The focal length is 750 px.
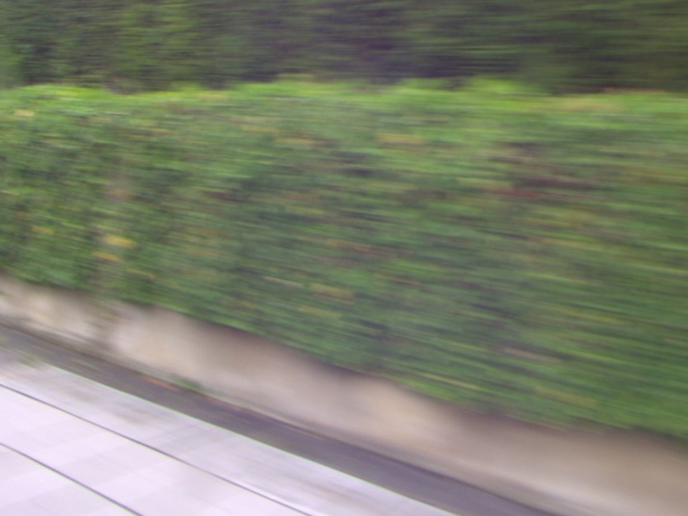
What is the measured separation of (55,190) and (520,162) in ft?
12.3

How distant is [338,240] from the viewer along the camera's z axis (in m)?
4.30

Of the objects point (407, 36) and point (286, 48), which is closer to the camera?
point (407, 36)

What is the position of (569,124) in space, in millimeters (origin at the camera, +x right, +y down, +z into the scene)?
(1101, -631, 3619)

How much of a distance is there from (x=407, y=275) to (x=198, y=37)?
3.31 meters

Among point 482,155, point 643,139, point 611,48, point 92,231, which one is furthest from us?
point 92,231

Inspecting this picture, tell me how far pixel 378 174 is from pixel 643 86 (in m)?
1.57

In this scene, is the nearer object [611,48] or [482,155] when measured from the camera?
[482,155]

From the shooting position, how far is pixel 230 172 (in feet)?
15.1

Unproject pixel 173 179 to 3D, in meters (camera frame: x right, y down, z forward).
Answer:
(-1.18, -0.52, 5.16)

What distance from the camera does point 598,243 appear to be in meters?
3.50

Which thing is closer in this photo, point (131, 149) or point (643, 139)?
point (643, 139)

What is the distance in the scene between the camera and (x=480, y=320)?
12.5 ft

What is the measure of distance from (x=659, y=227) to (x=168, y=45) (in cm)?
452

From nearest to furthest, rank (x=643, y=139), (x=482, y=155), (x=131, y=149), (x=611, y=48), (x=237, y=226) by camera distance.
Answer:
(x=643, y=139), (x=482, y=155), (x=611, y=48), (x=237, y=226), (x=131, y=149)

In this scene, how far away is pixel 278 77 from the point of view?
5.70 metres

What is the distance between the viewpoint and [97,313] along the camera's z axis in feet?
18.4

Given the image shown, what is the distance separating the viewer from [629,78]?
4.18 metres

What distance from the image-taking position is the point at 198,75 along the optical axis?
6331mm

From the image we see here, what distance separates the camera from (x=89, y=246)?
18.5 feet

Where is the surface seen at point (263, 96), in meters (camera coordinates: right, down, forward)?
(-0.50, -0.98, 4.68)

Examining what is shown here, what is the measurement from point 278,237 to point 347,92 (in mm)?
943

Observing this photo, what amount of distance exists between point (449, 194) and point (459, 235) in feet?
0.69
